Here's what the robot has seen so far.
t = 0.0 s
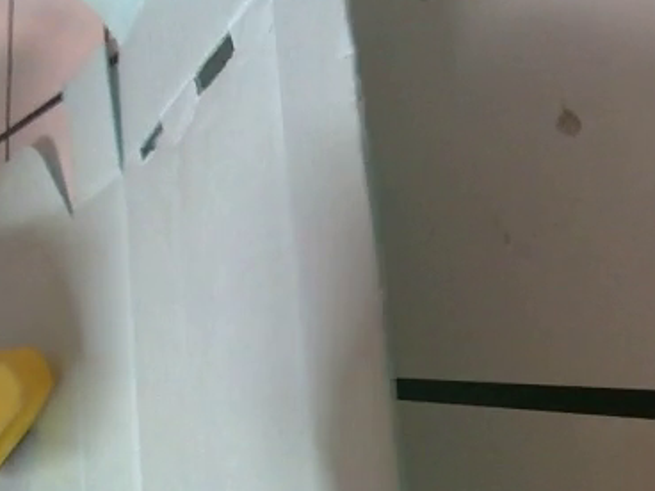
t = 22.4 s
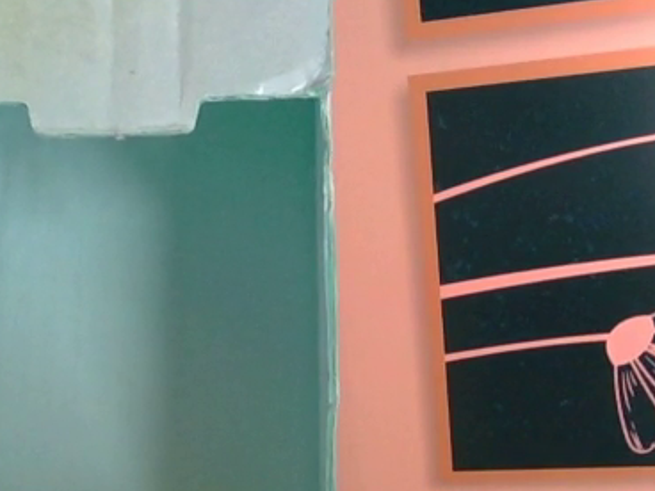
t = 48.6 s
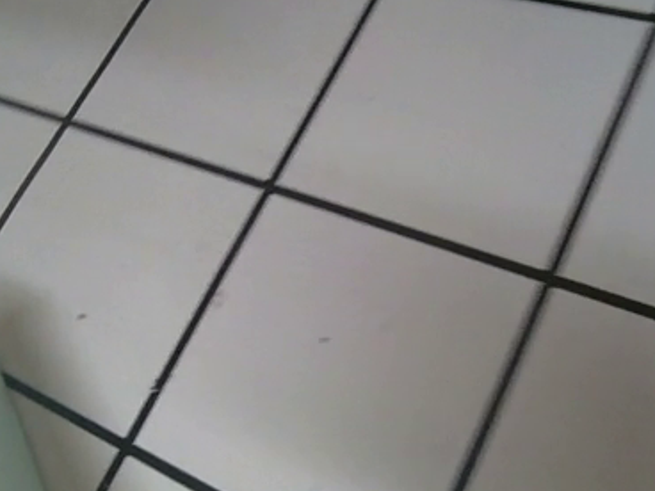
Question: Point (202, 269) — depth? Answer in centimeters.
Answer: 24.1

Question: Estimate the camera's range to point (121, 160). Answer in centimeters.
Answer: 27.3

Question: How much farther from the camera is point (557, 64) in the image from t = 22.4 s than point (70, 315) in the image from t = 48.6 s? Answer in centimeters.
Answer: 21.3

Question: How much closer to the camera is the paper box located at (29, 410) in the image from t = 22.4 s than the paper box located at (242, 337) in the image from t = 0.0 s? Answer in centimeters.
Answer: 5.6

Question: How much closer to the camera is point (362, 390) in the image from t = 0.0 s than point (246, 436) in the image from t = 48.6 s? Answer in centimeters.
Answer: 7.7

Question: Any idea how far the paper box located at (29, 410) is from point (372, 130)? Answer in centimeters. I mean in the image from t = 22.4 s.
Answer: 39.7

